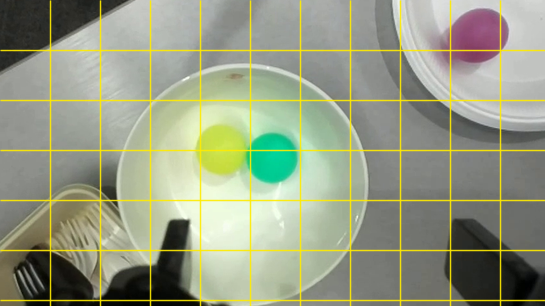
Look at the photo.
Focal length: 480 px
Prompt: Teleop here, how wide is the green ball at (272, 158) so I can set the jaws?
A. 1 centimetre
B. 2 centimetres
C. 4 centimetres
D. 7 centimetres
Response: C

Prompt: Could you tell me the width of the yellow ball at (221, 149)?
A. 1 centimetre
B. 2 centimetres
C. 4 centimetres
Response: C

